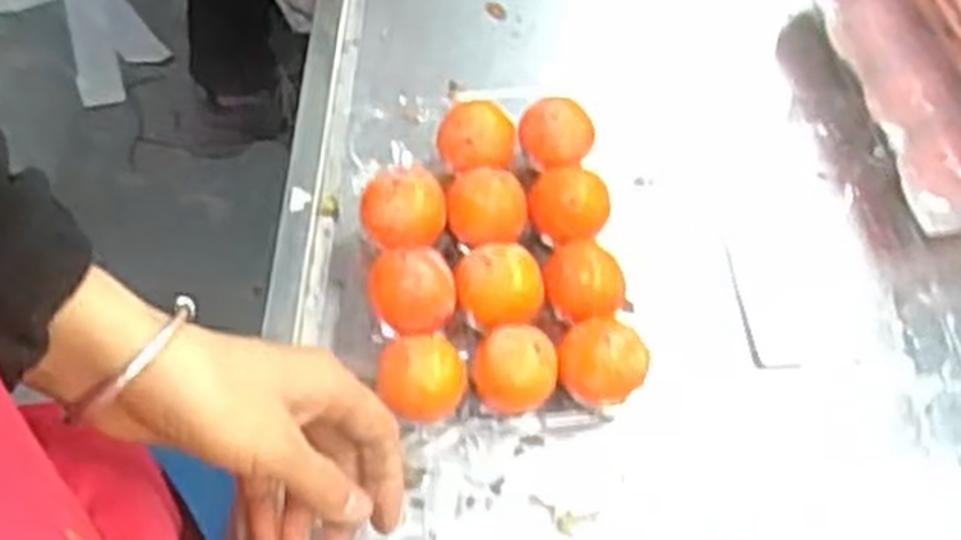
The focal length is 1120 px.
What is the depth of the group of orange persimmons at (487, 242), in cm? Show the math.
Opposite edges: (489, 97), (489, 415)
Real size ≈ 17.3 cm
Size in the image = 415 - 97 = 318 px
Distance = focal length × real size / size in the image = 1120 × 17.3 / 318 = 60.9 cm
